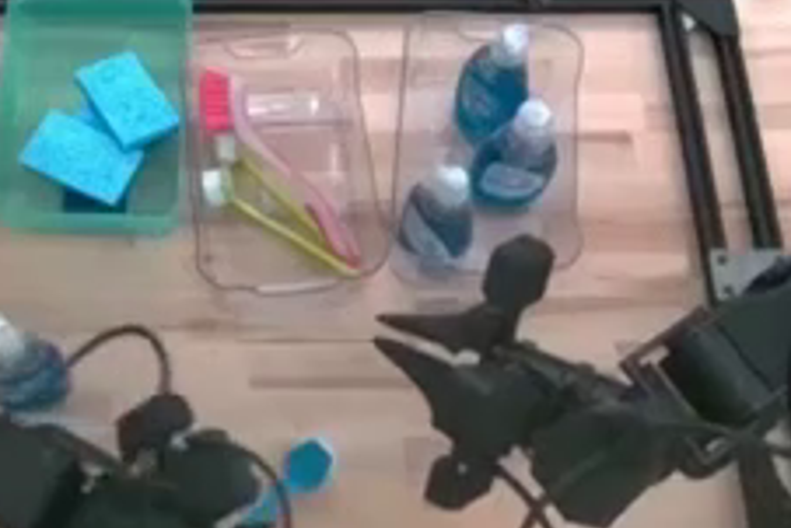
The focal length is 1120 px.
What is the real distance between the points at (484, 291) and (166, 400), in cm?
29.2
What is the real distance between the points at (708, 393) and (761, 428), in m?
0.034
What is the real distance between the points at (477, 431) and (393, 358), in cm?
11.6
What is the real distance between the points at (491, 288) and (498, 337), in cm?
4.6
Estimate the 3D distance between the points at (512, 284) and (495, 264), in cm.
1.7
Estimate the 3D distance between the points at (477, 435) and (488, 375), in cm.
3.7
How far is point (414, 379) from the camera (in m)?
0.771
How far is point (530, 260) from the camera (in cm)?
71.3
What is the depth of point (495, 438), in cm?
68.9
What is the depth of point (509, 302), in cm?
71.4
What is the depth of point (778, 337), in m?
0.655
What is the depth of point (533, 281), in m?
0.724
